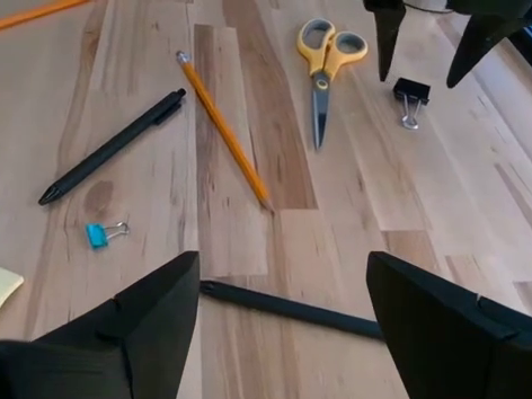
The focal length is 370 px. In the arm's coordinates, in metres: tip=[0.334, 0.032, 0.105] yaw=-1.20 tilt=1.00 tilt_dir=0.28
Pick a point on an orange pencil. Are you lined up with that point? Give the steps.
Orange pencil: at (228, 135)
Going straight down, the gripper lands at: (243, 364)
Error right in the image ≈ -0.018 m
Error up in the image ≈ 0.169 m
Image right, in the arm's axes = (cos(yaw), sin(yaw)) = (cos(-1.20), sin(-1.20)) = (0.362, -0.932)
Image up, in the arm's axes = (-sin(yaw), cos(yaw)) = (0.932, 0.362)
Move = error right * image right + error up * image up = -0.018 * (0.362, -0.932) + 0.169 * (0.932, 0.362) = (0.151, 0.078) m
New position = tip + move = (0.334, 0.032) + (0.151, 0.078) = (0.485, 0.110) m
Distance to move = sqrt(0.151^2 + 0.078^2) = 0.170 m
Lined up (within 0.02 m)? 0.170 >= 0.02, so no
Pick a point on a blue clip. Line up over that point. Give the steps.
Blue clip: at (97, 236)
Going straight down, the gripper lands at: (243, 364)
Error right in the image ≈ -0.094 m
Error up in the image ≈ 0.069 m
Image right, in the arm's axes = (cos(yaw), sin(yaw)) = (cos(-1.20), sin(-1.20)) = (0.362, -0.932)
Image up, in the arm's axes = (-sin(yaw), cos(yaw)) = (0.932, 0.362)
Move = error right * image right + error up * image up = -0.094 * (0.362, -0.932) + 0.069 * (0.932, 0.362) = (0.030, 0.113) m
New position = tip + move = (0.334, 0.032) + (0.030, 0.113) = (0.364, 0.145) m
Distance to move = sqrt(0.030^2 + 0.113^2) = 0.117 m
Lined up to begin with (within 0.02 m)? 0.117 >= 0.02, so no
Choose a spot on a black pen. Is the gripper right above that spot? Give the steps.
Black pen: at (168, 106)
Going straight down, the gripper lands at: (243, 364)
Error right in the image ≈ -0.068 m
Error up in the image ≈ 0.190 m
Image right, in the arm's axes = (cos(yaw), sin(yaw)) = (cos(-1.20), sin(-1.20)) = (0.362, -0.932)
Image up, in the arm's axes = (-sin(yaw), cos(yaw)) = (0.932, 0.362)
Move = error right * image right + error up * image up = -0.068 * (0.362, -0.932) + 0.190 * (0.932, 0.362) = (0.152, 0.132) m
New position = tip + move = (0.334, 0.032) + (0.152, 0.132) = (0.486, 0.164) m
Distance to move = sqrt(0.152^2 + 0.132^2) = 0.201 m
Lined up (within 0.02 m)? 0.201 >= 0.02, so no
